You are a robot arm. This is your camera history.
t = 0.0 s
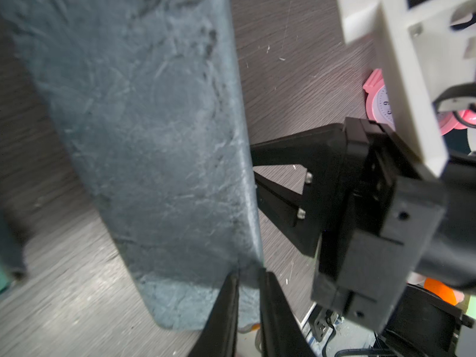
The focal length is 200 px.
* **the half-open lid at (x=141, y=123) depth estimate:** 62 mm
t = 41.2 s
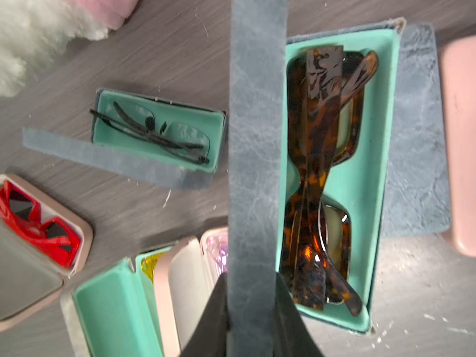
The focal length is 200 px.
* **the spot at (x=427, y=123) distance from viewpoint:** 150 mm
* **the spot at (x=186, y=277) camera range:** 184 mm
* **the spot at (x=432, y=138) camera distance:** 150 mm
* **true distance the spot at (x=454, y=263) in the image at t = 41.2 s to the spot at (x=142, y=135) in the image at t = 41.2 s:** 335 mm
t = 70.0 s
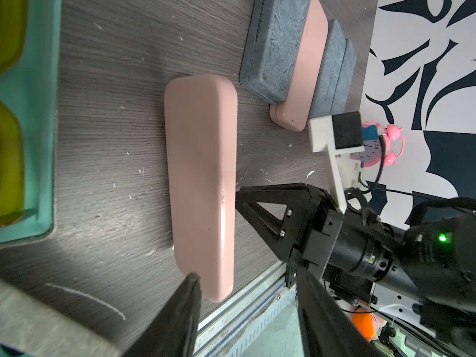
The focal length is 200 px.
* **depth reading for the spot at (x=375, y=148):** 474 mm
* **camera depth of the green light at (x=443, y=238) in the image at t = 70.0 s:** 125 mm
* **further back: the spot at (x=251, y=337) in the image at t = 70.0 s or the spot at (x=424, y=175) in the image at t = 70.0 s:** The spot at (x=424, y=175) in the image at t = 70.0 s
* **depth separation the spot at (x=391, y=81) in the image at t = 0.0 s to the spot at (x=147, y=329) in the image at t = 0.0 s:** 65 mm
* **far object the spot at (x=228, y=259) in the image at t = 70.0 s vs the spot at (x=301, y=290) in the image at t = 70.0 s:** The spot at (x=228, y=259) in the image at t = 70.0 s
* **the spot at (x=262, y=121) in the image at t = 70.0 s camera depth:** 277 mm
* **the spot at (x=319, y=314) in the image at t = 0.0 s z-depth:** 307 mm
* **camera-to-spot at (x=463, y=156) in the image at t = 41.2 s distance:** 148 mm
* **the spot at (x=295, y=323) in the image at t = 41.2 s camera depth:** 67 mm
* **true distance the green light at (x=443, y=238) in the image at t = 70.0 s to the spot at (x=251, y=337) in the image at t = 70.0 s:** 354 mm
